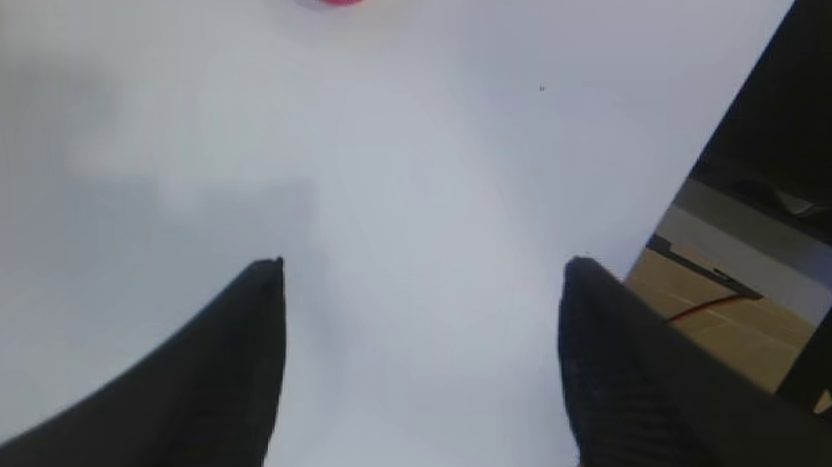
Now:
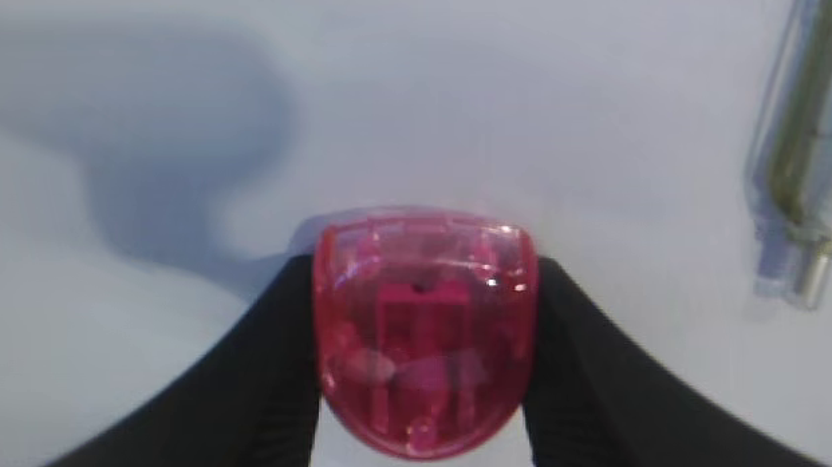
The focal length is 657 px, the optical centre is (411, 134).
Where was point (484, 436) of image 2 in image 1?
out of view
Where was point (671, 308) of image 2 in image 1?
out of view
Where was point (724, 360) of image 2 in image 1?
[483, 5]
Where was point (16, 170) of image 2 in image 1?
out of view
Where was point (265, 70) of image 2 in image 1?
out of view
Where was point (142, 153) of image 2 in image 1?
out of view
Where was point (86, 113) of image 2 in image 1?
out of view
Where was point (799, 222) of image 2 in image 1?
out of view
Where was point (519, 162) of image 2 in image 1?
out of view
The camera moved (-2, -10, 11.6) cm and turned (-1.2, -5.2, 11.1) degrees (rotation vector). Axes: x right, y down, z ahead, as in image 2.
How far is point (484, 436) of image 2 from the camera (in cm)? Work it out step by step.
In image 1: out of view, so can't triangulate
Estimated depth ≈ 10.8 cm
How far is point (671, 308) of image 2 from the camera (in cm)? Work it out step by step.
In image 1: out of view, so can't triangulate
Estimated depth ≈ 12.0 cm
